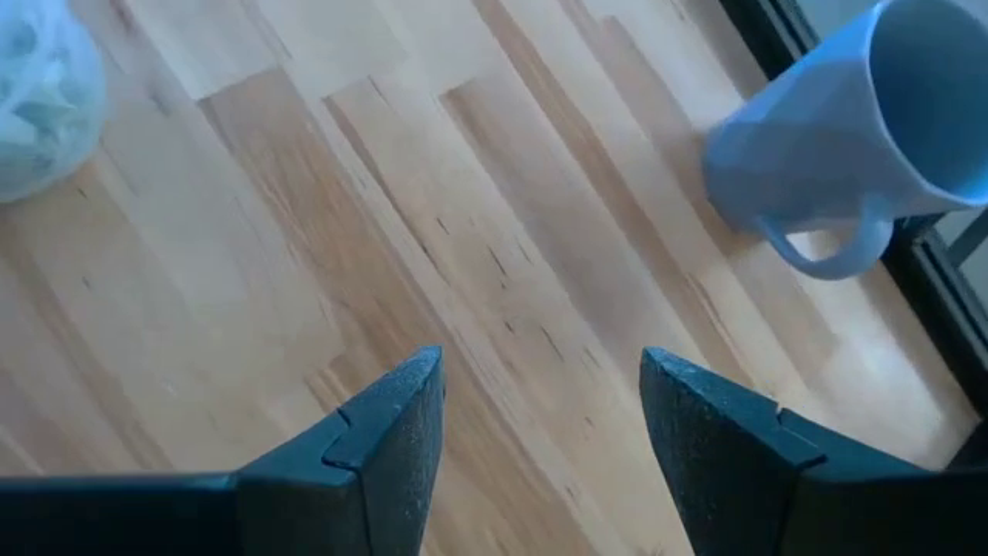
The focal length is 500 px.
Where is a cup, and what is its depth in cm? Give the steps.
Position in the image: (852, 145)
Edges: (807, 56), (918, 214)
Apparent span = sqrt((918 - 807)^2 + (214 - 56)^2) = 193 px
Physical span: about 7.7 cm
Depth = focal length * physical span / apparent span = 500 * 7.7 / 193 = 19.9 cm
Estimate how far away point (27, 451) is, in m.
0.170
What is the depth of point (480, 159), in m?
0.235
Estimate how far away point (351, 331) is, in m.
0.207
